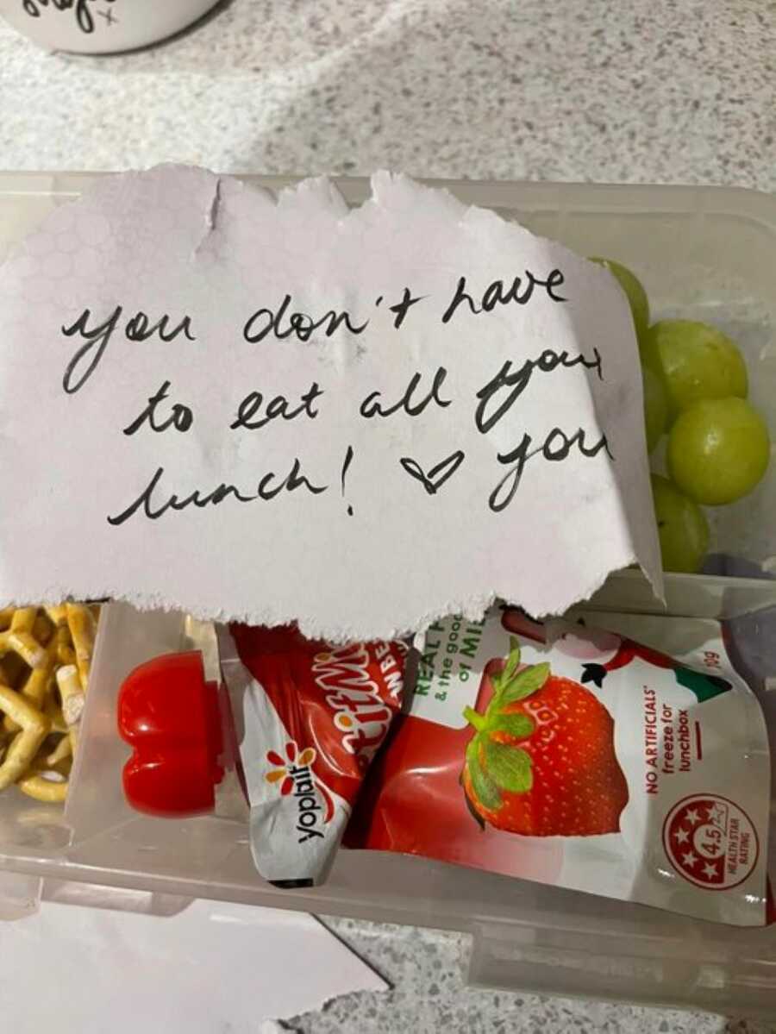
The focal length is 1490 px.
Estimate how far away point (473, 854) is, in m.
0.303
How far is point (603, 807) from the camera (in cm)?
29.9
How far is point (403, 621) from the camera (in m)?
0.263
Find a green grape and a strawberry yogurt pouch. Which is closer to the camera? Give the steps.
Green grape: at (693, 362), depth ≈ 34.8 cm
Strawberry yogurt pouch: at (305, 738), depth ≈ 30.1 cm
Depths: 30.1 < 34.8
Closer to the camera: strawberry yogurt pouch
